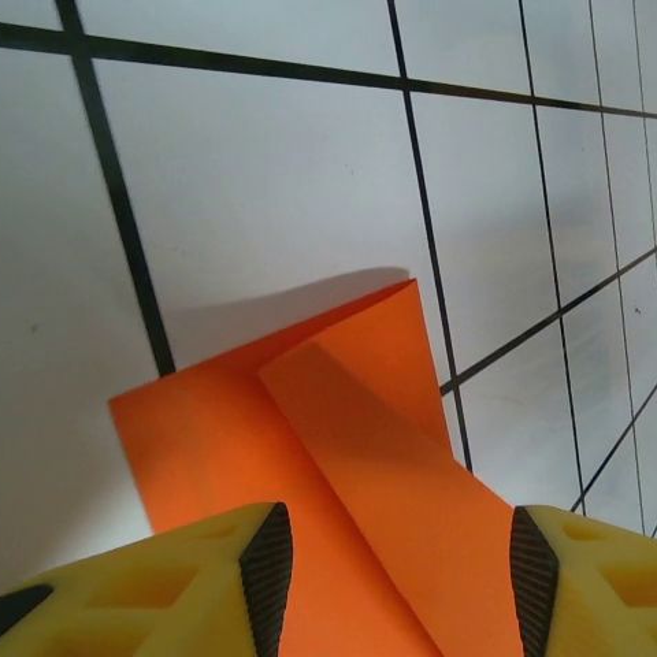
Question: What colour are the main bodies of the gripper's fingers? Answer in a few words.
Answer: Yellow

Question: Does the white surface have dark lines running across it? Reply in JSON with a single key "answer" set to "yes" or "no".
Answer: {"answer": "yes"}

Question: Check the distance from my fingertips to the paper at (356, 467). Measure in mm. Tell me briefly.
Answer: Around 48 mm, I'd say.

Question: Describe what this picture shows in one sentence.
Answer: A gripper's two fingers are seen from a wrist camera over a folded orange sheet lying on a white tiled surface with dark grid lines.

